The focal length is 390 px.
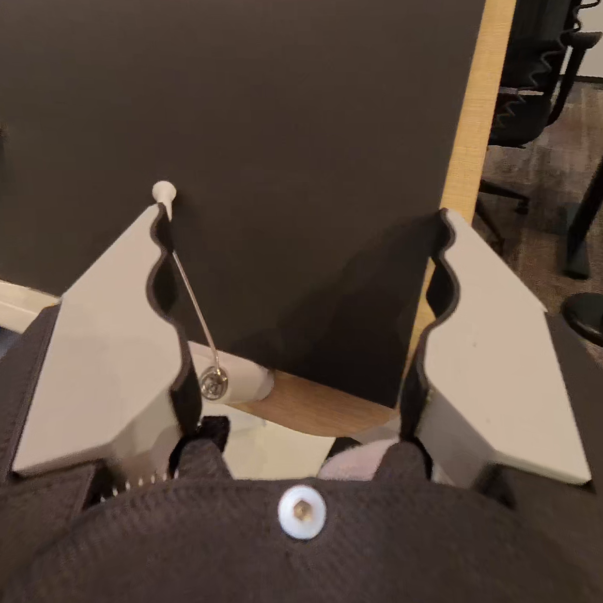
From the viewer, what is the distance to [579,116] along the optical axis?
2.651 meters

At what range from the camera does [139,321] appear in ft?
0.276

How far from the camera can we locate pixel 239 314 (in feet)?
0.534

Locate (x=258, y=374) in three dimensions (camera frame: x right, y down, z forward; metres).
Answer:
(-0.016, 0.026, 0.155)

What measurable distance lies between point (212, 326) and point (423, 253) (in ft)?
0.295

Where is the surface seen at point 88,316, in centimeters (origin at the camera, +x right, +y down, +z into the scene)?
(-4.6, 0.2, 8.5)

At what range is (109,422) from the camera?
0.220 ft

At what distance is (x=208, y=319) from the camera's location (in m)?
0.167

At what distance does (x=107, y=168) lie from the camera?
0.185m

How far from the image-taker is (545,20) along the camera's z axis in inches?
51.81

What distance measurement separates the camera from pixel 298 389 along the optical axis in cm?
15.6

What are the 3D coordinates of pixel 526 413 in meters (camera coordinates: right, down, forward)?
(0.038, 0.018, 0.069)

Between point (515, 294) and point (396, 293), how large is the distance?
0.182 feet

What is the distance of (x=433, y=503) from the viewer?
2.17 inches
